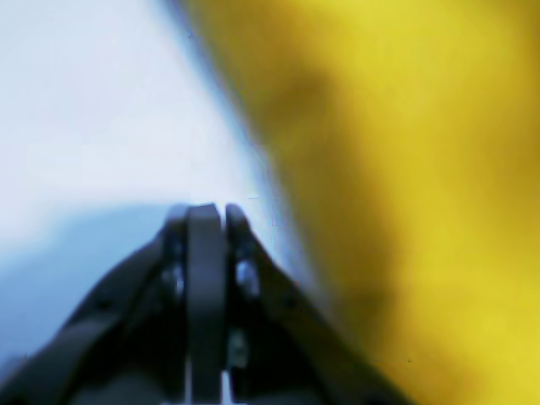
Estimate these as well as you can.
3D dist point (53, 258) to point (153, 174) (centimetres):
3.4
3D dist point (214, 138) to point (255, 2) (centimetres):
3.7
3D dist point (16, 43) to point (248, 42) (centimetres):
6.1
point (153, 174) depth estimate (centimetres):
11.8
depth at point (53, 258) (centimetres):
11.3
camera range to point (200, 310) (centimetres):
9.2
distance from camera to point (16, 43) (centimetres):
11.6
